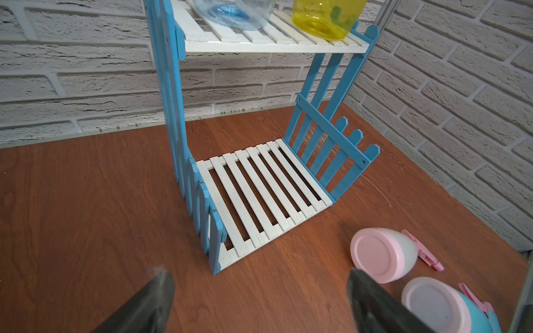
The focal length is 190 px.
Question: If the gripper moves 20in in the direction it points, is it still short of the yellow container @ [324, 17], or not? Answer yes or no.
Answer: No

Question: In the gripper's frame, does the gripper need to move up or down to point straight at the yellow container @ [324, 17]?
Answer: up

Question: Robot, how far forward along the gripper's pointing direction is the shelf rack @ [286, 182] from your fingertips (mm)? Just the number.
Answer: 309

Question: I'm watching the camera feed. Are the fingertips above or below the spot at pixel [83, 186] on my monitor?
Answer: Below

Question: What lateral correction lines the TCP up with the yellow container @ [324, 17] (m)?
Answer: 0.077 right

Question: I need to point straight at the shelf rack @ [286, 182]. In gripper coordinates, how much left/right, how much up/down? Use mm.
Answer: 54 right, 125 down

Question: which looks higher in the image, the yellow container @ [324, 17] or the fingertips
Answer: The yellow container @ [324, 17]

